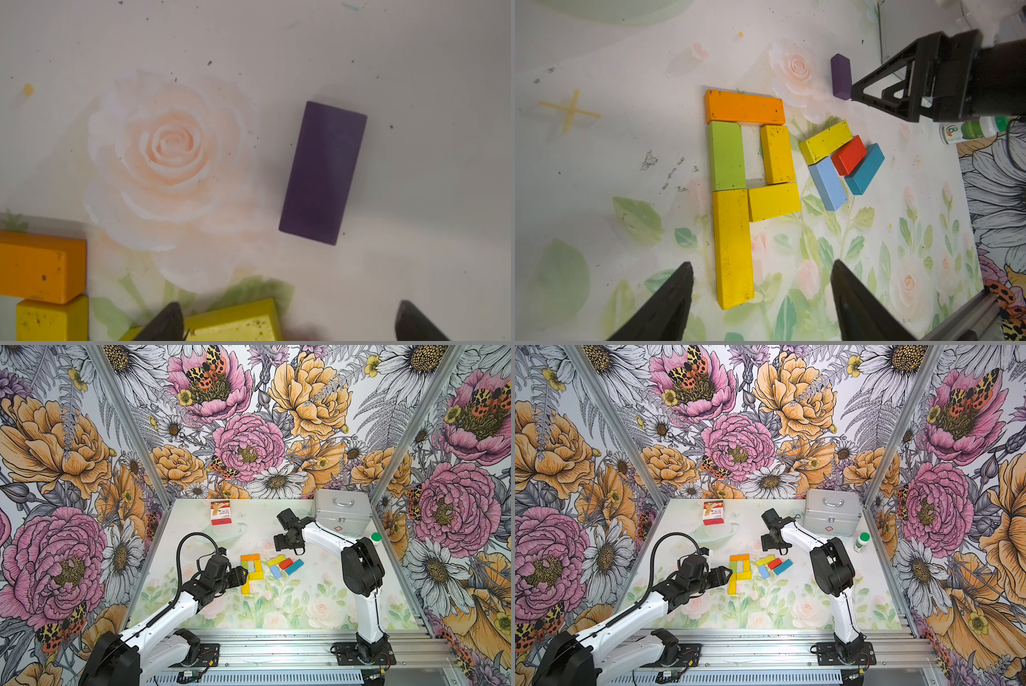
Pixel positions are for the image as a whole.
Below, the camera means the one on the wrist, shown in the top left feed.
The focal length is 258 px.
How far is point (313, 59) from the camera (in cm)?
13.5
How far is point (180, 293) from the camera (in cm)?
15.3
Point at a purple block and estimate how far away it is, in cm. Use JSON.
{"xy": [323, 173], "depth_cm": 12.6}
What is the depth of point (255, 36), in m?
0.14
